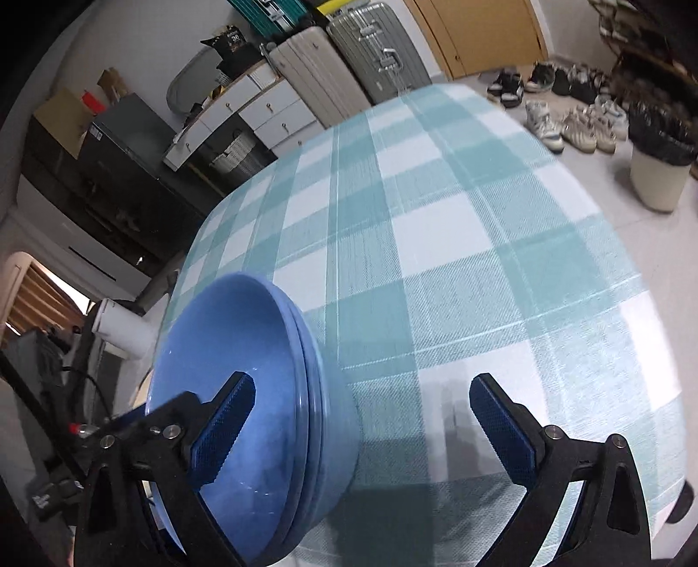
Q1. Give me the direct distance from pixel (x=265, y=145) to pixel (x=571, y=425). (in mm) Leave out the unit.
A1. 1892

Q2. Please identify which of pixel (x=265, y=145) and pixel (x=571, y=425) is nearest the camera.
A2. pixel (x=571, y=425)

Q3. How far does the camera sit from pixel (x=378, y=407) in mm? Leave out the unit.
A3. 171

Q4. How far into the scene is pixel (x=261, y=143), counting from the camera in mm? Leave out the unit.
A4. 1434

